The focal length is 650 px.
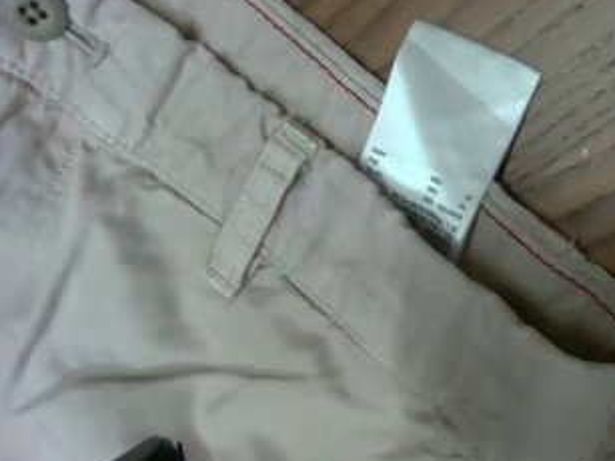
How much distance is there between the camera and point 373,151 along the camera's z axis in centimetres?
17.6

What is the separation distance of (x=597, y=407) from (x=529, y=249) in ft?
0.139

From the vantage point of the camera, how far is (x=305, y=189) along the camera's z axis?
0.185 meters

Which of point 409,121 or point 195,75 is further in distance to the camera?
point 195,75

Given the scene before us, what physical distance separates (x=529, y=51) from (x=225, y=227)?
0.321 feet

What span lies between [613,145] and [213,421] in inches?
5.66

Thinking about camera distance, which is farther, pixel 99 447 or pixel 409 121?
pixel 99 447

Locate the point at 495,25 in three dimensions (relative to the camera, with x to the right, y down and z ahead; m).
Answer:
(0.047, -0.051, 0.158)

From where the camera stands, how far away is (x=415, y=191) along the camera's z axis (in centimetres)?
17.1

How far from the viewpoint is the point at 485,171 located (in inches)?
6.36

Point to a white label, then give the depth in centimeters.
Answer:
[455, 133], 16.5 centimeters

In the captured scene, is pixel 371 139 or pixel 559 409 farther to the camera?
pixel 371 139

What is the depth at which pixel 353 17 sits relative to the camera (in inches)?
6.96

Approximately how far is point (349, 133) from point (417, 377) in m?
0.071

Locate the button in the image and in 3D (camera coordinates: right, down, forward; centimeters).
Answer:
[29, 11], at (-7.7, -6.1, 19.6)

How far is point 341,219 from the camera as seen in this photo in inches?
7.03

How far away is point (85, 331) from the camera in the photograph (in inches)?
8.42

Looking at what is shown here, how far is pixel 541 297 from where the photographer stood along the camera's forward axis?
0.528 feet

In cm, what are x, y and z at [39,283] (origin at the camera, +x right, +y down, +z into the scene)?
(-8.2, 1.7, 21.6)
